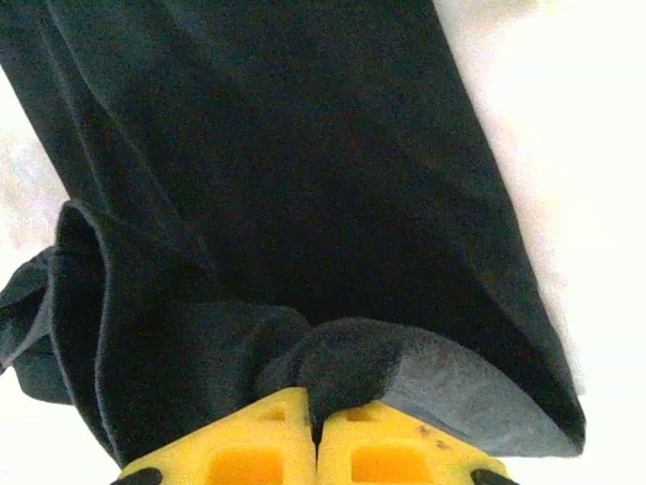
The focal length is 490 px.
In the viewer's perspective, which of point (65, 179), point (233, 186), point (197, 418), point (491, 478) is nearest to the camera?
point (491, 478)

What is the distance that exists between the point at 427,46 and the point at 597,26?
0.050 meters

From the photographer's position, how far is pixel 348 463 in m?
0.066

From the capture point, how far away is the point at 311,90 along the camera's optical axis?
18.5cm

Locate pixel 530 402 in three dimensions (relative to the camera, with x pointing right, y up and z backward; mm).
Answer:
(71, -55, -167)

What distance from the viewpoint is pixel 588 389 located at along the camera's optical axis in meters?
0.183

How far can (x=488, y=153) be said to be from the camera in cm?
16.5

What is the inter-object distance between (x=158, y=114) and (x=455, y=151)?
0.137m

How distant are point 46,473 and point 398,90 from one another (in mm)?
517

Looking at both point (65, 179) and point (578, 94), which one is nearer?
point (578, 94)

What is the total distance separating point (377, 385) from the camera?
0.089m

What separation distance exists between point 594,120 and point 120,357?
0.157m

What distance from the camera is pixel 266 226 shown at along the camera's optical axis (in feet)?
0.718

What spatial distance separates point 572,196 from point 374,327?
9.7cm

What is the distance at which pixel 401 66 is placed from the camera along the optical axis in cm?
16.6

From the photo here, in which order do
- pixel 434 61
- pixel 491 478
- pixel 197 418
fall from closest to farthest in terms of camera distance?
1. pixel 491 478
2. pixel 197 418
3. pixel 434 61

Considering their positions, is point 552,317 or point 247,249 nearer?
point 552,317

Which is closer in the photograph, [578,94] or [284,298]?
[578,94]

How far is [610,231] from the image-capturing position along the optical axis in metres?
0.159

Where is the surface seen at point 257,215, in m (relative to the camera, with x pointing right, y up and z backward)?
(-0.030, 0.012, -0.219)

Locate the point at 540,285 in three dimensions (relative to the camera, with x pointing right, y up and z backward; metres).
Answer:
(0.079, -0.016, -0.177)

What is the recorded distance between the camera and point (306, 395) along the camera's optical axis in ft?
0.287

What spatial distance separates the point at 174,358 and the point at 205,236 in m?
0.103
